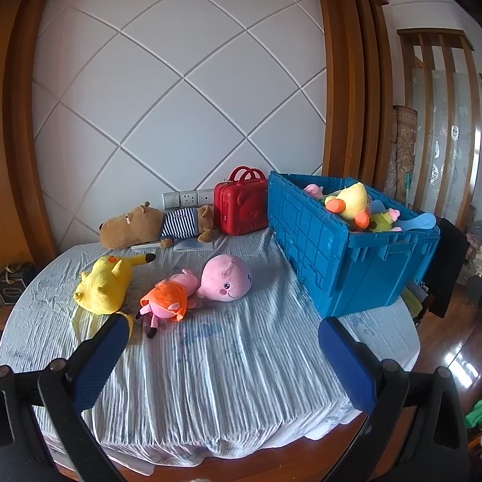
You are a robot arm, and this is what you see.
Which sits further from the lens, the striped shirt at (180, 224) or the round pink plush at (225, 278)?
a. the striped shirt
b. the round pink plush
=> a.
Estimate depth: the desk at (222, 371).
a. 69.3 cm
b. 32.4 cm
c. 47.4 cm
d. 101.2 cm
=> c.
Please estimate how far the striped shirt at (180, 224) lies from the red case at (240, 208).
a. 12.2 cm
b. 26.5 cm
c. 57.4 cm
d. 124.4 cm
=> b.
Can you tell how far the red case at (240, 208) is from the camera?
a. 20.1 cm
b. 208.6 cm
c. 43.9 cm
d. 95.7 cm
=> d.
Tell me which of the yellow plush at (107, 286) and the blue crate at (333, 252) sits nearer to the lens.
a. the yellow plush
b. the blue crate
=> b.
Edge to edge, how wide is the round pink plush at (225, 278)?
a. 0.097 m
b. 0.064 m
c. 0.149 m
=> c.
